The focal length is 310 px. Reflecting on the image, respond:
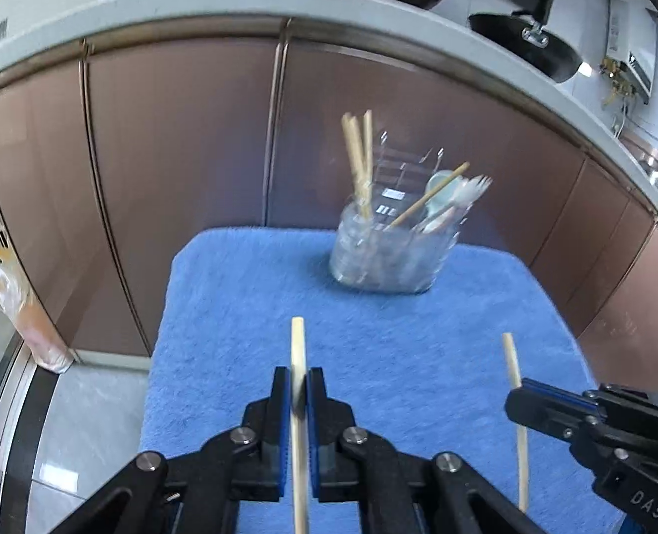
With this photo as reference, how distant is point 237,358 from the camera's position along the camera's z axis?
261mm

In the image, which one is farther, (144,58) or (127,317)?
(127,317)

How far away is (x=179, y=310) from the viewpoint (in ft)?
0.948

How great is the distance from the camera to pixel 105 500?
0.127 feet

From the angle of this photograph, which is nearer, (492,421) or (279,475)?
(279,475)

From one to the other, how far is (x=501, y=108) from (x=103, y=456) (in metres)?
1.035

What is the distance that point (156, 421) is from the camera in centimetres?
19.4

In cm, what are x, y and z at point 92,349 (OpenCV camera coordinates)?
(-58.5, 19.4, 56.7)

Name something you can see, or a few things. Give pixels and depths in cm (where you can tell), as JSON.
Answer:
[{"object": "wooden chopstick", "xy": [297, 348]}, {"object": "blue towel", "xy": [254, 317], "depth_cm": 30.2}, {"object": "clear holder", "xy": [382, 254]}, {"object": "plastic bag", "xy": [21, 307]}]

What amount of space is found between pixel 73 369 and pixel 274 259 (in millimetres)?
737

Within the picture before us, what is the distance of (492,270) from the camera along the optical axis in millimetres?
463

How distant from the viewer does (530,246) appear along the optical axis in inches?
21.19

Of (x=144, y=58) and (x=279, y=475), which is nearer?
(x=279, y=475)

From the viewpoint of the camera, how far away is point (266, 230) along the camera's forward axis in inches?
16.74

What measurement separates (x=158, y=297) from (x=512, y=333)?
584 millimetres

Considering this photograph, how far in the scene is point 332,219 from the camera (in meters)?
0.450

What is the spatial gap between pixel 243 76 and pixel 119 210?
0.267 m

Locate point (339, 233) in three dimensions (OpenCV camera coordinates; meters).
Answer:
(0.012, -0.037, 0.338)
